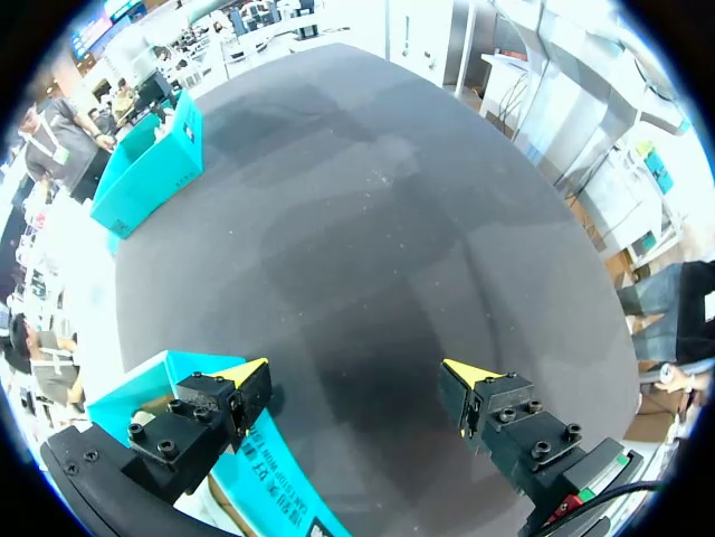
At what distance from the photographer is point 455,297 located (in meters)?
0.290

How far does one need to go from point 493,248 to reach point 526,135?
64.4 cm

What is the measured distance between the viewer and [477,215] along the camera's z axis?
32.7 cm

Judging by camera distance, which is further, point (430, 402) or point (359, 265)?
point (359, 265)

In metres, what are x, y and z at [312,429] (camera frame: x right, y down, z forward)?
(-0.054, 0.193, 0.246)

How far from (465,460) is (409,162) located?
46.7cm

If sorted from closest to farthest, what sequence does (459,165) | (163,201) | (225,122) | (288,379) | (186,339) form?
(288,379)
(186,339)
(459,165)
(163,201)
(225,122)

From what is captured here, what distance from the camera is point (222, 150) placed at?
1.423ft

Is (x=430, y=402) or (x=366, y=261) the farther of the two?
(x=366, y=261)

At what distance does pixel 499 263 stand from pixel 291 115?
0.529 meters

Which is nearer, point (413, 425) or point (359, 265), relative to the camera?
point (413, 425)

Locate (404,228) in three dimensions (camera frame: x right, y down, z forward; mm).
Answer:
(70, -64, 327)

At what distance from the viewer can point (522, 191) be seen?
33.9 cm

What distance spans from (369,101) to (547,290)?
53.6 centimetres

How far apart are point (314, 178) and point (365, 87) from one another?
354 millimetres

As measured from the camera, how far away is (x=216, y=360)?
21.7 centimetres

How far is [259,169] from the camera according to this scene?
39.3cm

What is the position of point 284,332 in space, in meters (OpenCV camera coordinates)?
(-0.092, 0.076, 0.291)

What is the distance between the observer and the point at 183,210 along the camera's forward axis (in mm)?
382

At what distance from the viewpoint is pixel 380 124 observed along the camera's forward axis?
0.412 m

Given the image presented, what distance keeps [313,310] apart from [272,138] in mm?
382

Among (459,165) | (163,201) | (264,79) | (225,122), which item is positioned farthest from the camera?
(264,79)

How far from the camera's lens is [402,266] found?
0.309 metres
